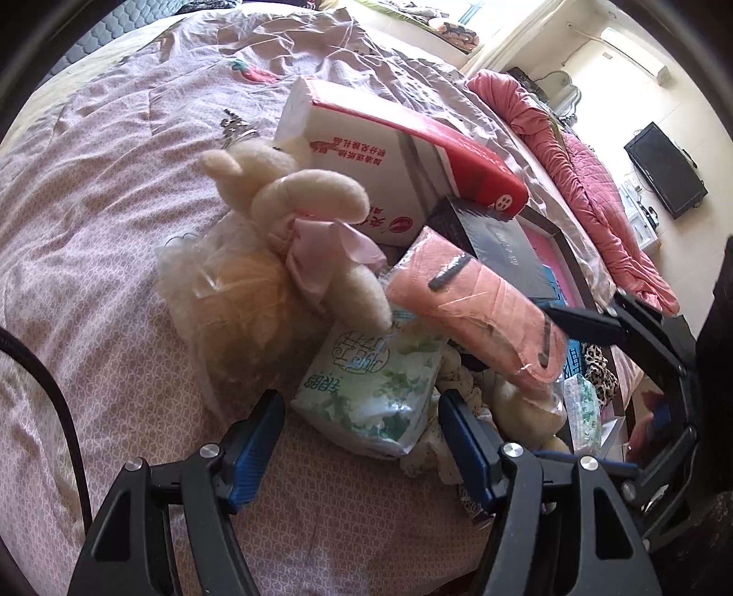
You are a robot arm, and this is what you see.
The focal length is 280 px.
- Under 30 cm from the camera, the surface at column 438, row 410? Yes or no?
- yes
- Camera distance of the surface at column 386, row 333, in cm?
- about 11.3 cm
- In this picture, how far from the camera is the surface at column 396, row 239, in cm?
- about 18.8 cm
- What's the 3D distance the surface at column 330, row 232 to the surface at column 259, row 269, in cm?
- about 2.7 cm
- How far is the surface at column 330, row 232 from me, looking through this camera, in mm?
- about 88 mm
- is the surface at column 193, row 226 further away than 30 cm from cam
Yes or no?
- no
